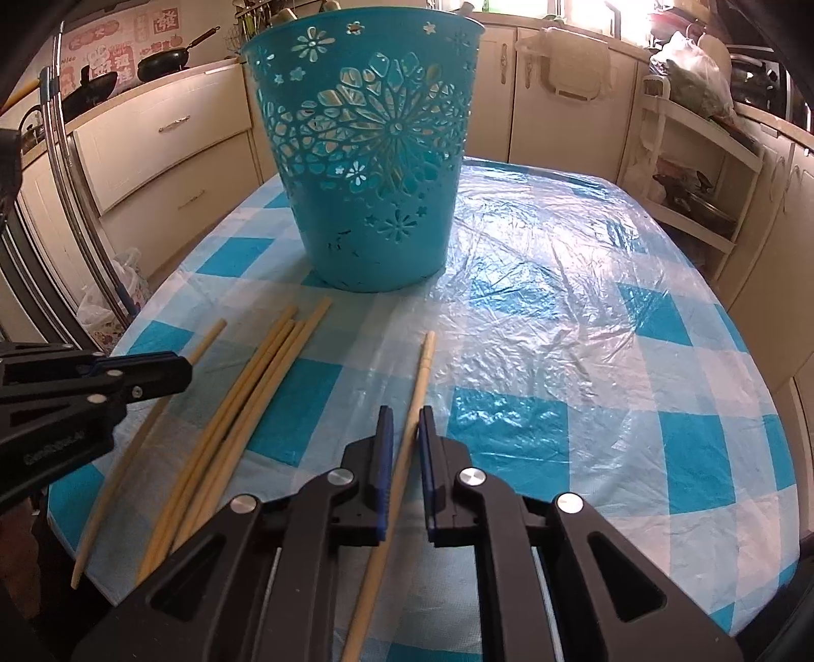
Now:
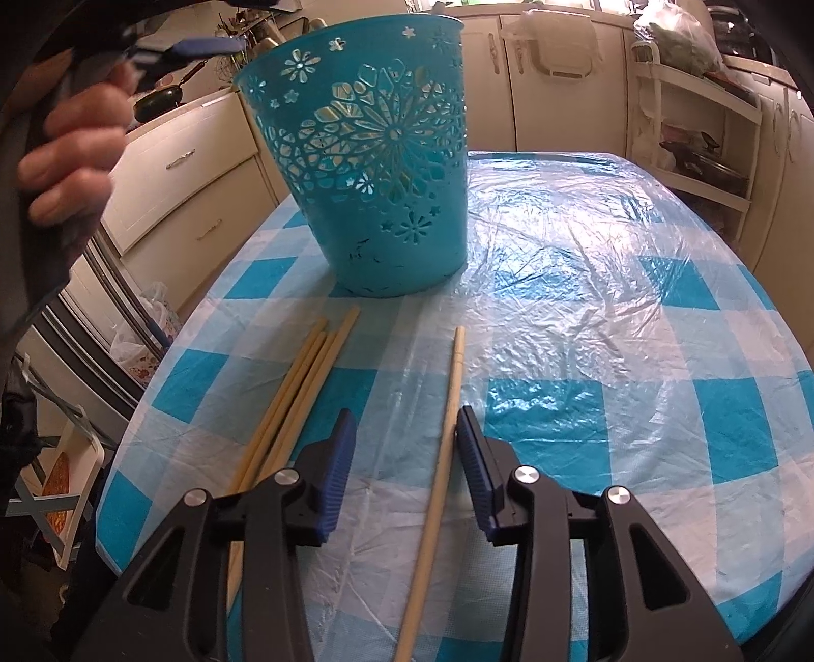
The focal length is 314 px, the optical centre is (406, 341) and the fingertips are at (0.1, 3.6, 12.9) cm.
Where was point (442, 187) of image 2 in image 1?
[433, 188]
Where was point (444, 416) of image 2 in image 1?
[406, 420]
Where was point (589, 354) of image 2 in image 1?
[558, 374]
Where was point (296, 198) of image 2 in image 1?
[283, 179]
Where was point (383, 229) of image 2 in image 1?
[366, 223]
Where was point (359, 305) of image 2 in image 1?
[332, 297]
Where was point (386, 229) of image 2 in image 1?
[370, 224]
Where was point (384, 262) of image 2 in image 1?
[363, 256]
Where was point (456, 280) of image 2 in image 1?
[432, 283]
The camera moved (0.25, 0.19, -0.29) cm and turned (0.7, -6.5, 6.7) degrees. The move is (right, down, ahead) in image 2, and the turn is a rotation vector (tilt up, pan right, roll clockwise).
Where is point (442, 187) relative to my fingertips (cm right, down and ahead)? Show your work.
Match in image 1: (433, 188)
Lens distortion: small
Without the rotation = (433, 188) rotated by (-0.7, 6.5, -6.7) degrees = (451, 187)
Shift in x = 451 - 442 = 9 px, too small to triangulate
Estimated depth ≈ 15.1 cm
Right of the camera ≈ 1.9 cm
Down from the camera ≈ -8.1 cm
From the fingertips = (right, down, depth) - fingertips = (1.9, -8.1, 15.1) - (0.1, 3.6, 12.9) = (1.8, -11.7, 2.2) cm
Would closing now pinch that exact spot? no
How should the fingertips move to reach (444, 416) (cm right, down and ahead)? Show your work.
Match in image 1: (406, 420)
Lens distortion: small
Without the rotation = (406, 420) rotated by (-0.7, 6.5, -6.7) degrees = (451, 422)
Shift in x = 451 - 444 = 7 px, too small to triangulate
Estimated depth ≈ 13.3 cm
Right of the camera = (x - centre x) · depth / focal length = (444 - 406) · 13.3 / 314 = 1.6 cm
Down from the camera = (y - centre y) · depth / focal length = (416 - 341) · 13.3 / 314 = 3.2 cm
From the fingertips = (right, down, depth) - fingertips = (1.6, 3.2, 13.3) - (0.1, 3.6, 12.9) = (1.5, -0.4, 0.4) cm
Would closing now pinch that exact spot? yes
